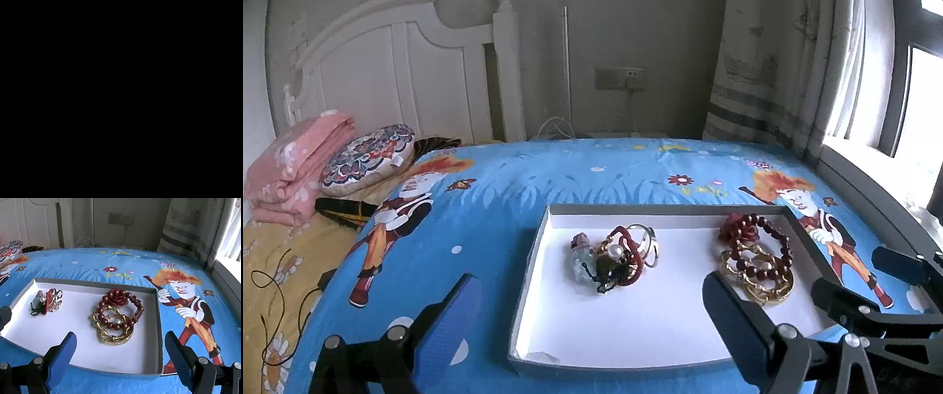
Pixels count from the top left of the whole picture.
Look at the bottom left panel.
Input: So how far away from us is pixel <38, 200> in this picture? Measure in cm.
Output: 66.7
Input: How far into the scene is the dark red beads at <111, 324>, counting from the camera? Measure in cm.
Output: 21.4
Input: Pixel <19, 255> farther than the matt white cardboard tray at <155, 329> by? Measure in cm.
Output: 25.5
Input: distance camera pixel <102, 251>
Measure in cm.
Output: 47.5
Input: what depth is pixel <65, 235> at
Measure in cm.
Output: 85.7
